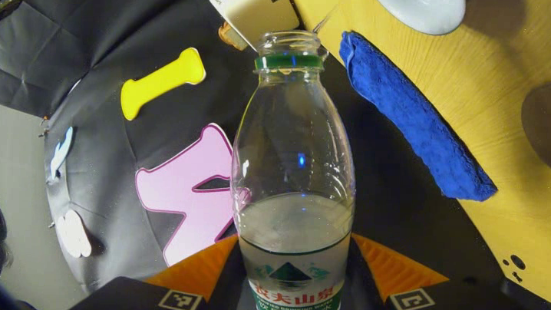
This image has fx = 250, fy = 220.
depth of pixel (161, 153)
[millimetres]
Looks like 569 mm.

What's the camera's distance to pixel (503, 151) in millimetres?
The camera is 156 mm from pixel (503, 151).

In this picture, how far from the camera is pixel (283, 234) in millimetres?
Depth: 101 mm.

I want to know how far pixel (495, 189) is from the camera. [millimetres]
Looks like 201 mm.

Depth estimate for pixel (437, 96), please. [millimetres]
Somewhere near 221 mm.

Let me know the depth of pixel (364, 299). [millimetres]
About 84 mm.

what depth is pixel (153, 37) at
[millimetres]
It's roughly 721 mm from the lens.

